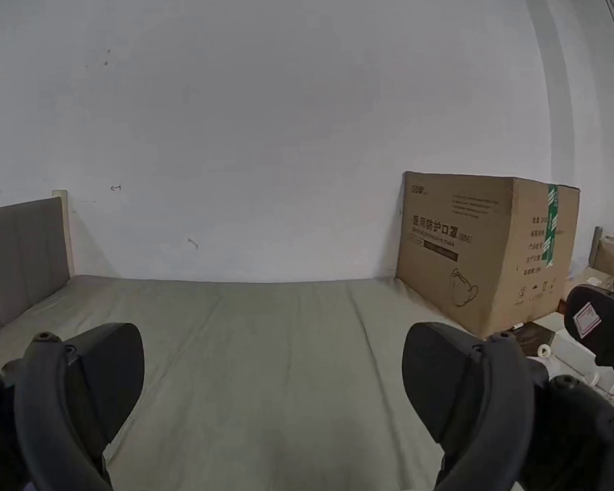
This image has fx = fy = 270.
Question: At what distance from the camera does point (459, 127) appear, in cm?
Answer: around 118.8 cm

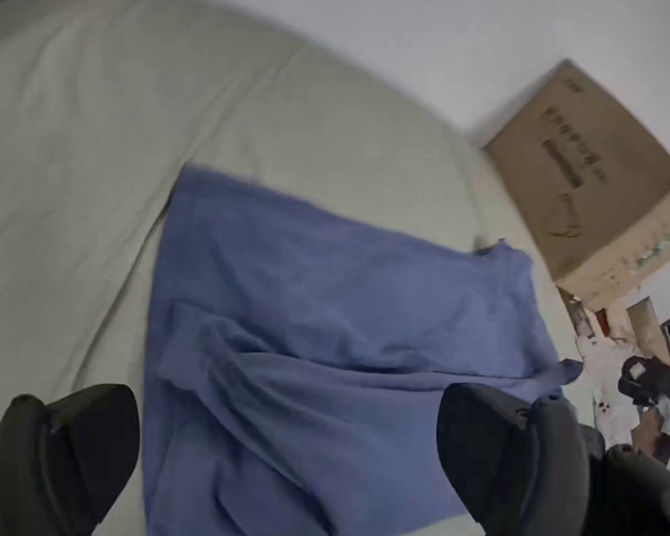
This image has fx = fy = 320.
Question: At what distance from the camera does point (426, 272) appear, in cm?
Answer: around 38.5 cm

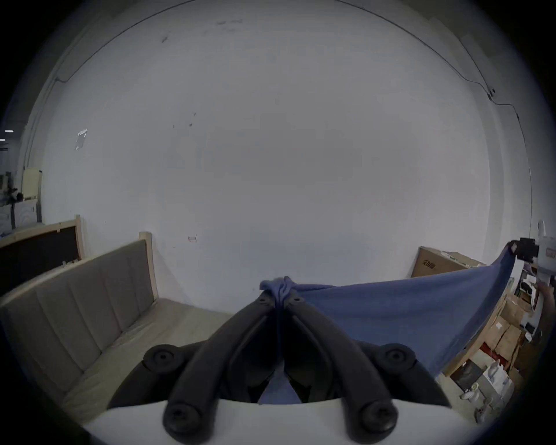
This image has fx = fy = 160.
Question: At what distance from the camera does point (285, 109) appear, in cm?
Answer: around 62.6 cm

